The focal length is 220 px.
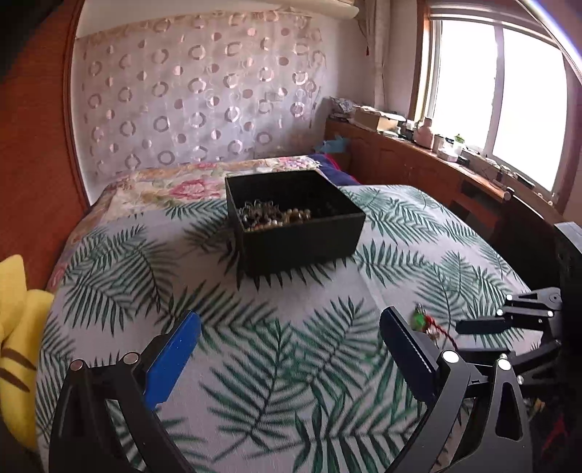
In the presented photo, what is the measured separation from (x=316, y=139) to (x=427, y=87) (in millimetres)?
1262

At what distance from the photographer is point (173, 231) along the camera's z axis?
265 mm

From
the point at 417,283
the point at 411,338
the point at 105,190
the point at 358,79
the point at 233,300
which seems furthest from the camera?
the point at 358,79

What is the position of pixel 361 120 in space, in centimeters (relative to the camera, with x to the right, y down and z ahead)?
(60.2, -108.9, 162.9)

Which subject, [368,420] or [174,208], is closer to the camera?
[368,420]

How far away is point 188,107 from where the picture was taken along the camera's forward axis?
1.47 metres

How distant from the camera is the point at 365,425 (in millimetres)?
112

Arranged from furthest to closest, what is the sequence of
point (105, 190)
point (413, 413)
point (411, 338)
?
point (105, 190), point (413, 413), point (411, 338)

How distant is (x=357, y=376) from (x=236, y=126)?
207.5cm

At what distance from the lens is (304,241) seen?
20.9 centimetres

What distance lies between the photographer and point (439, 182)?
3.665 ft

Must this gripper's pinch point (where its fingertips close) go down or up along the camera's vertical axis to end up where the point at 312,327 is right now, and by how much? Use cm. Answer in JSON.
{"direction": "down", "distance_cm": 3.1}

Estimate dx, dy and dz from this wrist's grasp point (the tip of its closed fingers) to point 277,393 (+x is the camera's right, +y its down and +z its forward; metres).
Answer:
(-0.009, 0.066, 0.002)

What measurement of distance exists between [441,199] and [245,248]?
1.39 metres

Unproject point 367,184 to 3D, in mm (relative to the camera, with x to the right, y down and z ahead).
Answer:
(632, -525, 1727)

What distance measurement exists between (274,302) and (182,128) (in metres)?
1.97

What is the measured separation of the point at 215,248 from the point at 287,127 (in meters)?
2.02

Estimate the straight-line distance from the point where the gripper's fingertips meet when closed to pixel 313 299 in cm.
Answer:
7.4

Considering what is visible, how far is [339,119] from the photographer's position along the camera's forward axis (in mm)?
1890

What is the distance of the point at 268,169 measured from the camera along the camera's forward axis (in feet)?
4.10

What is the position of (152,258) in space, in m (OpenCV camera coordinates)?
(-0.159, 0.013, 0.223)

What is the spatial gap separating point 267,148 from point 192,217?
192.3 cm

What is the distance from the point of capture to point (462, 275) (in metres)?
0.24

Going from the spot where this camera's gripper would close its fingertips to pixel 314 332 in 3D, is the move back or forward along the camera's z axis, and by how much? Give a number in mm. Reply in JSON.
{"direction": "forward", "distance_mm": 44}

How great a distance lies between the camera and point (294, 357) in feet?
0.51

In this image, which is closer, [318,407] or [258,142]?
[318,407]
